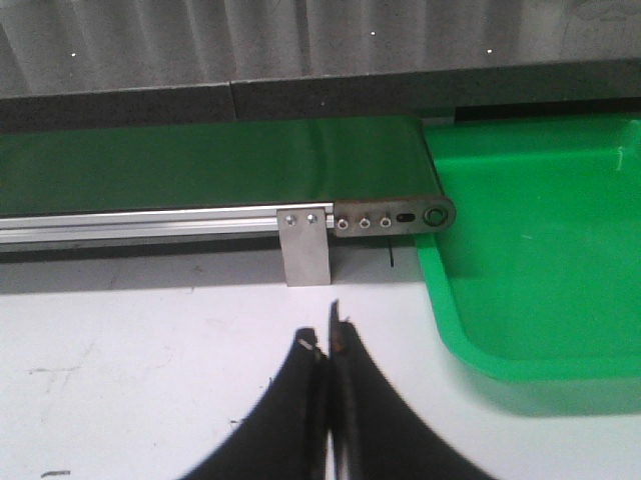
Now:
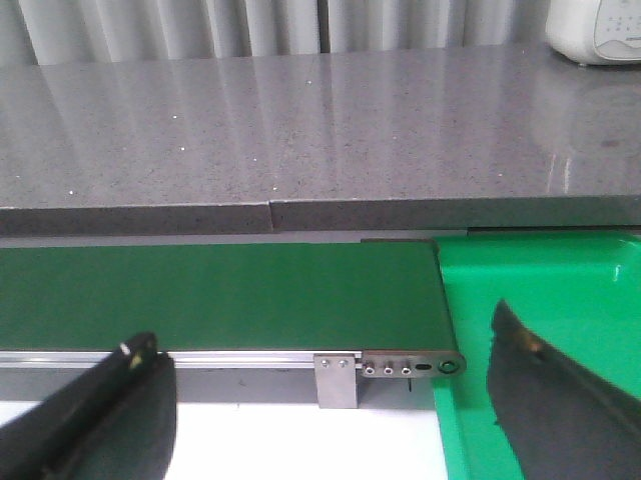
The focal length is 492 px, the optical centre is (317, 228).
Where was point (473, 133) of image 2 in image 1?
[458, 26]
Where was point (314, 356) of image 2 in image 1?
[278, 211]
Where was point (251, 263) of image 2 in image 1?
[208, 139]
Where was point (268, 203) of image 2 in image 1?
[229, 84]
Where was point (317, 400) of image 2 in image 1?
[285, 277]
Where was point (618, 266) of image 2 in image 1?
[620, 148]
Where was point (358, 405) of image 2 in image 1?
[331, 280]
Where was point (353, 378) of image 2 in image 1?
[324, 241]
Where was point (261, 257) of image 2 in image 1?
[220, 134]
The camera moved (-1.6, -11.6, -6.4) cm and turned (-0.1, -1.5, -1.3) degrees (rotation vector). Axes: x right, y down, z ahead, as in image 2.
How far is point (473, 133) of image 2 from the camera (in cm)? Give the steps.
Same point in image 1: (458, 26)
Lens distortion: small
Corrected for the turn = (458, 26) rotated by (0.1, 1.5, 1.3) degrees = (477, 27)
Parallax in y = 27 − 133 = -106 px
Pixels from centre = 27 − 228 = -201 px
Depth = (focal length × move down − pixels from centre × move ahead) / parallax = (492 × (-11.6) − (-201) × (-6.4)) / (-106) = (-5707.2 − 1286.4) / (-106) = -6993.6 / (-106) = 66.0 cm
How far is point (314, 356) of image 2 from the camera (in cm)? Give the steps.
Same point in image 1: (278, 211)
Lens distortion: small
Corrected for the turn = (278, 211) rotated by (0.1, 1.5, 1.3) degrees = (291, 209)
Parallax in y = 209 − 356 = -147 px
Pixels from centre = 209 − 228 = -19 px
Depth = (focal length × move down − pixels from centre × move ahead) / parallax = (492 × (-11.6) − (-19) × (-6.4)) / (-147) = (-5707.2 − 121.6) / (-147) = -5828.8 / (-147) = 39.7 cm
